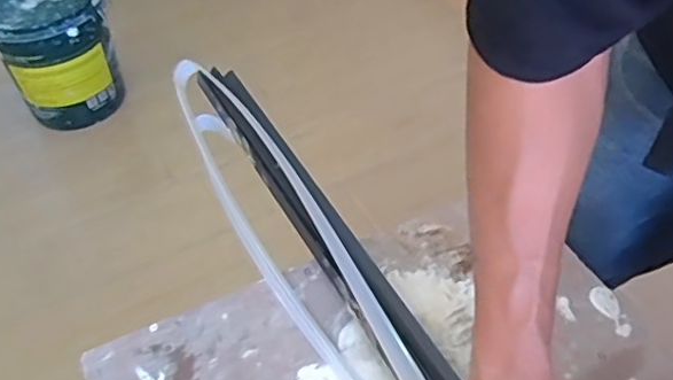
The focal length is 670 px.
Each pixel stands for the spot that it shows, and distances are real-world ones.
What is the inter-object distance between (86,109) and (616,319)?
1.353 metres

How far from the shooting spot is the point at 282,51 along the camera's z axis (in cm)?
181.6

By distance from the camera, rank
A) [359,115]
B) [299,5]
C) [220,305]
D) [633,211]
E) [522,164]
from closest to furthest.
[522,164], [220,305], [633,211], [359,115], [299,5]

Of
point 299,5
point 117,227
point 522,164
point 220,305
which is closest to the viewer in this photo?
point 522,164

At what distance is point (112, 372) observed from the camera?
566 mm

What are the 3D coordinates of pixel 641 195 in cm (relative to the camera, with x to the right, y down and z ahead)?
(29.8, 0.6, 67.2)

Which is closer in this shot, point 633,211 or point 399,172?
point 633,211

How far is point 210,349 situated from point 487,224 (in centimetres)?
29.3

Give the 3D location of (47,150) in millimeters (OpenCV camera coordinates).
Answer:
(-693, -94, 1587)

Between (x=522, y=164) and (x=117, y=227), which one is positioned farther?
(x=117, y=227)

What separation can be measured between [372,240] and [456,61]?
1.216 metres

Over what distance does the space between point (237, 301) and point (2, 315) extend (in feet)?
2.957

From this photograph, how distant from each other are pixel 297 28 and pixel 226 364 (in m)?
1.470

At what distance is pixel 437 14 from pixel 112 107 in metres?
1.043

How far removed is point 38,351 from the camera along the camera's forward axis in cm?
126.8

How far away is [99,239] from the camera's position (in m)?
1.405

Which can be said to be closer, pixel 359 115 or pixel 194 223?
pixel 194 223

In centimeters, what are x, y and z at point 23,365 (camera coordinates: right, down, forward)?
(-59.2, 33.2, 124.6)

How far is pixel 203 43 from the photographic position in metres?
1.830

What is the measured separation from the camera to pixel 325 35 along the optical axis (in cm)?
197.4

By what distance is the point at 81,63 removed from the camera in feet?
4.953

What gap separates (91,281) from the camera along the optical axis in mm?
1310

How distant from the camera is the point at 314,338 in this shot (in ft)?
1.910
